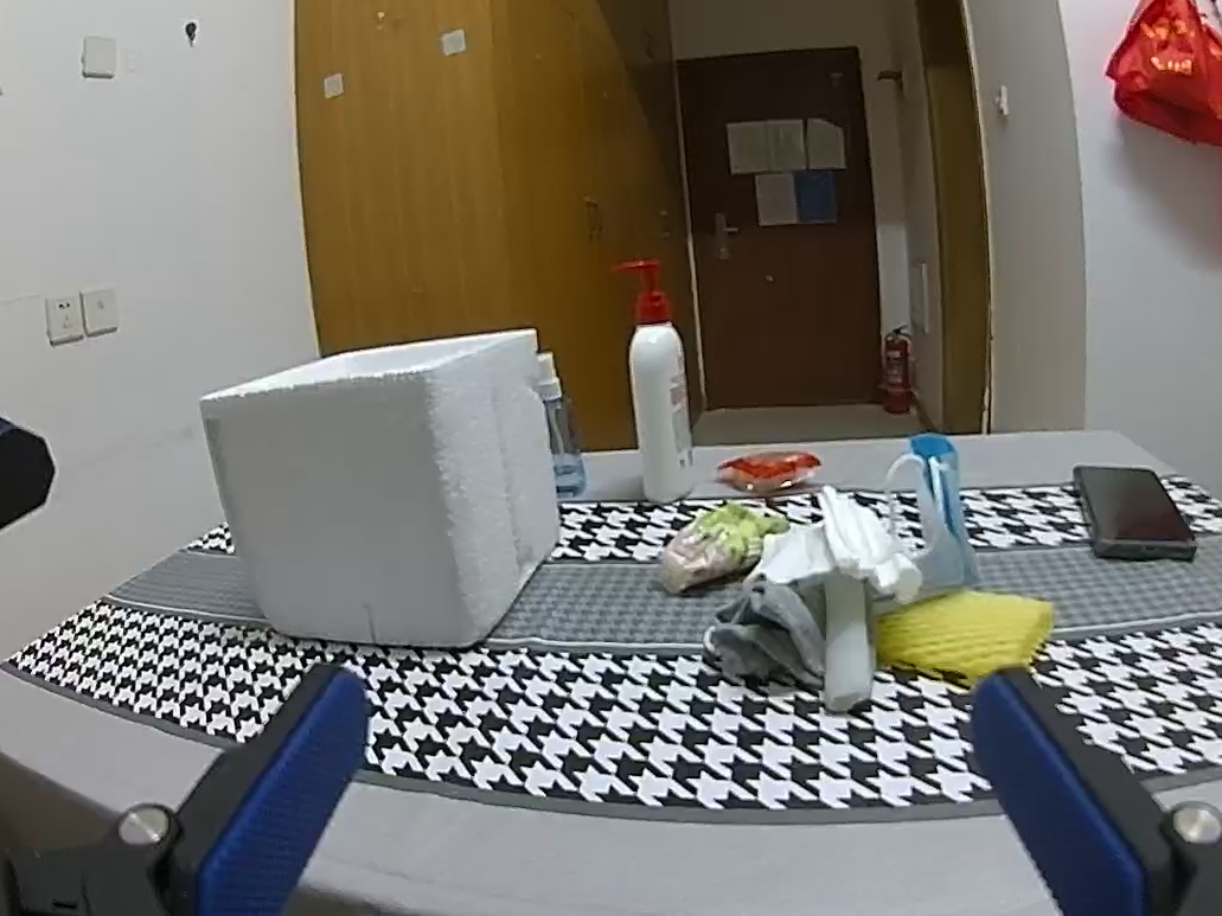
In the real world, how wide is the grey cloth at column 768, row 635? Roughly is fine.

5 cm.

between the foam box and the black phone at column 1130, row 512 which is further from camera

The black phone.

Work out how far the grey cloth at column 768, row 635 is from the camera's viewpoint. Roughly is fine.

34 cm.

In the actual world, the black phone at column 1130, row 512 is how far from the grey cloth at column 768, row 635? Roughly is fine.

31 cm.

